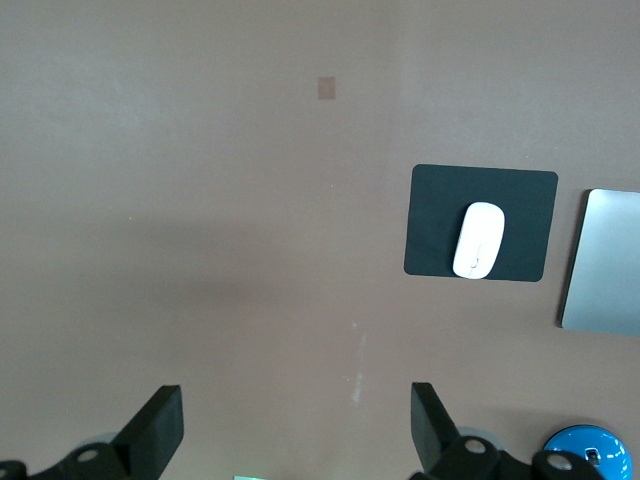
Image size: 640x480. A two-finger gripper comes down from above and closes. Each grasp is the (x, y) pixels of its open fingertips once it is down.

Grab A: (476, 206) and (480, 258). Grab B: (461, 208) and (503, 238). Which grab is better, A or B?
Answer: B

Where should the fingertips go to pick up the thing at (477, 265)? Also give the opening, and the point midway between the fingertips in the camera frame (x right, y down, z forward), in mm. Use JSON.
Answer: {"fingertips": [[450, 235], [502, 245]], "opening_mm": 77, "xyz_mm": [223, -6, 561]}

